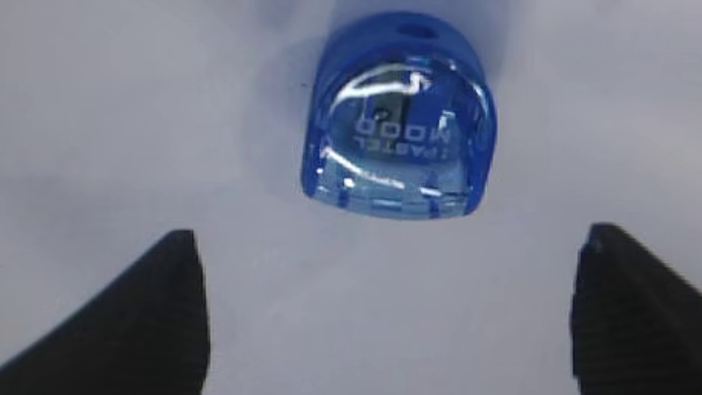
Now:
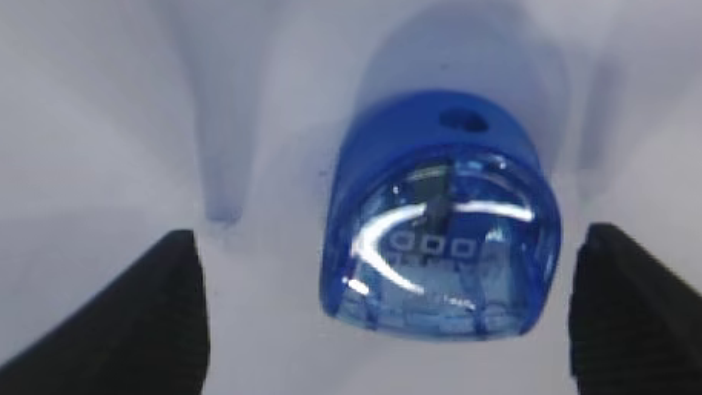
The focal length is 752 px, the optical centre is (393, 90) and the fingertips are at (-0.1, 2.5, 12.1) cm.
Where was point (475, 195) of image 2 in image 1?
[425, 89]
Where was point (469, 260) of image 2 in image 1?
[420, 143]
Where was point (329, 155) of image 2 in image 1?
[308, 68]
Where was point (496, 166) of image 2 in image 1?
[444, 66]
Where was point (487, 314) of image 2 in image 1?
[441, 201]
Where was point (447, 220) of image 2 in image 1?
[403, 112]
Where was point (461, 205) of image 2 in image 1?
[414, 97]
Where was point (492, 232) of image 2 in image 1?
[439, 121]
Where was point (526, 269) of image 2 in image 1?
[468, 153]
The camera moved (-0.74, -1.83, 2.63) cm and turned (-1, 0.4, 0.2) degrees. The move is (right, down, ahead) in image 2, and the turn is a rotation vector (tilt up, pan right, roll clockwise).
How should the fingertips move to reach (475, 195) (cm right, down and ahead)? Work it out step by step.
In image 1: (425, 89)
Lens distortion: small
Corrected for the turn = (425, 89) rotated by (1, -0.4, -0.2) degrees = (420, 76)
Parallax in y = 76 − 195 = -119 px
Pixels from centre = 76 − 90 = -14 px
Depth = (focal length × move down − pixels from centre × move ahead) ÷ parallax = (752 × (-1.83) − (-14) × 2.63) ÷ (-119) = (-1376.16 − (-36.82)) ÷ (-119) = -1339.34 ÷ (-119) = 11.3 cm
Right of the camera = (x − centre x) × depth ÷ focal length = (475 − 393) × 11.3 ÷ 752 = 1.2 cm
Down from the camera = (y − centre y) × depth ÷ focal length = (195 − 90) × 11.3 ÷ 752 = 1.6 cm
From the fingertips = (right, down, depth) − fingertips = (1.2, 1.6, 11.3) − (-0.1, 2.5, 12.1) = (1.3, -0.9, -0.8) cm
If I closed now, would that point be between the fingertips? maybe
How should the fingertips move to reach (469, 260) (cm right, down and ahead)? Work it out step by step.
In image 1: (420, 143)
Lens distortion: small
Corrected for the turn = (420, 143) rotated by (1, -0.4, -0.2) degrees = (415, 130)
Parallax in y = 130 − 260 = -130 px
Pixels from centre = 130 − 90 = 40 px
Depth = (focal length × move down − pixels from centre × move ahead) ÷ parallax = (752 × (-1.83) − 40 × 2.63) ÷ (-130) = (-1376.16 − 105.2) ÷ (-130) = -1481.36 ÷ (-130) = 11.4 cm
Right of the camera = (x − centre x) × depth ÷ focal length = (469 − 393) × 11.4 ÷ 752 = 1.2 cm
Down from the camera = (y − centre y) × depth ÷ focal length = (260 − 90) × 11.4 ÷ 752 = 2.6 cm
From the fingertips = (right, down, depth) − fingertips = (1.2, 2.6, 11.4) − (-0.1, 2.5, 12.1) = (1.3, 0.1, -0.7) cm
If I closed now, would that point be between the fingertips? yes
